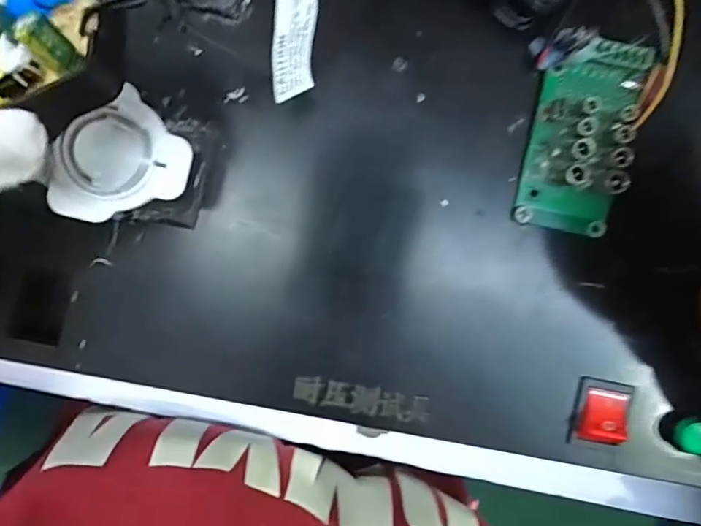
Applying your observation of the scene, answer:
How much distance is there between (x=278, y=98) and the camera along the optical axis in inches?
6.89

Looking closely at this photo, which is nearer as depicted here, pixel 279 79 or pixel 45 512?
pixel 279 79

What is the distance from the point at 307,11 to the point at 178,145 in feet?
0.201

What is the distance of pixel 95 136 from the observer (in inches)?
6.75

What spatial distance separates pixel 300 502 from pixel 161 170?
6.18 inches

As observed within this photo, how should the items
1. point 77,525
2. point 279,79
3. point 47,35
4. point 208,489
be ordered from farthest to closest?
point 208,489 > point 77,525 > point 279,79 > point 47,35

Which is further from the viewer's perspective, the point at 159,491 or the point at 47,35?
the point at 159,491

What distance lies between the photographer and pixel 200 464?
228 mm

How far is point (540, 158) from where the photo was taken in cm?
22.1

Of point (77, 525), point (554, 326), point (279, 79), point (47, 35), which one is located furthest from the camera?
point (554, 326)

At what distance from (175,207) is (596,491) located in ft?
0.955

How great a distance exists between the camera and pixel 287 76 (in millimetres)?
173

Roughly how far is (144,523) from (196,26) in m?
0.200

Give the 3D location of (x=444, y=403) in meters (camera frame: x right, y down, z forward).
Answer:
(0.068, 0.102, 0.373)

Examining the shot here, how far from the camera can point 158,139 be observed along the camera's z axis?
0.173m

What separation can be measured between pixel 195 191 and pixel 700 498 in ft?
0.991

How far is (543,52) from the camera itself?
8.31 inches

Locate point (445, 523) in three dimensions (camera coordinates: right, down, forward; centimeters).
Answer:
(4.6, 12.5, 24.7)

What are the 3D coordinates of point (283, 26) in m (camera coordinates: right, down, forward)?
(-0.021, -0.073, 0.160)

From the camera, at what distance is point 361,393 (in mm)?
223

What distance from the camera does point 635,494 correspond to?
0.289 m

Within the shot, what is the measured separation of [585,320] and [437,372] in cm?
12.2

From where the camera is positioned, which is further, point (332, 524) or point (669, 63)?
point (332, 524)
